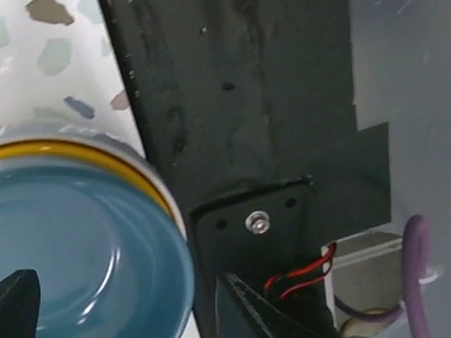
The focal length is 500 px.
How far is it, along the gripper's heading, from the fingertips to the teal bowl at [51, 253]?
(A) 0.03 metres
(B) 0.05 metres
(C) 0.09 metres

B

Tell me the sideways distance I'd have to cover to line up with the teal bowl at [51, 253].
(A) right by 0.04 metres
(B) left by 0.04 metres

B

